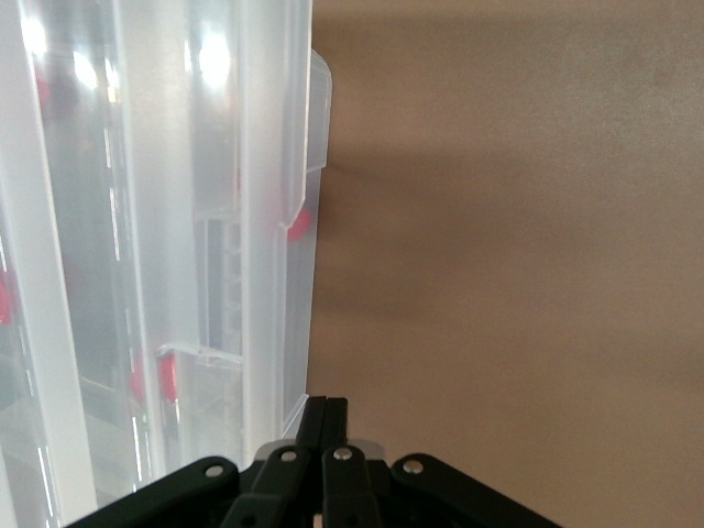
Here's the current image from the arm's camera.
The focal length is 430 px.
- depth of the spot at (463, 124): 26.4 cm.
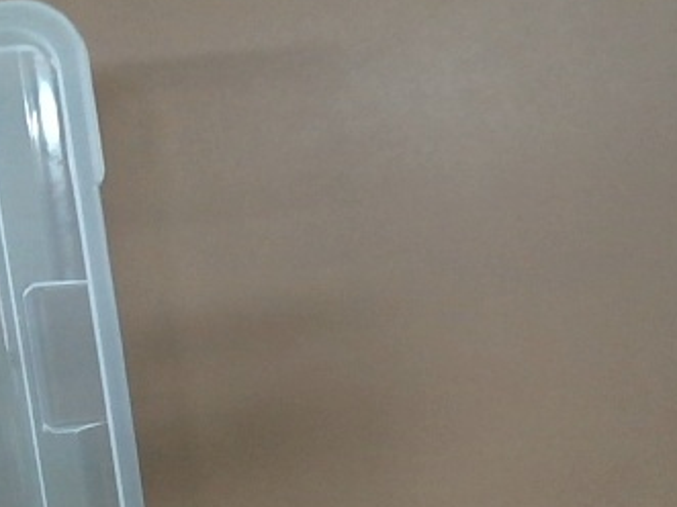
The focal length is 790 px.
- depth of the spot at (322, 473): 64.4 cm.
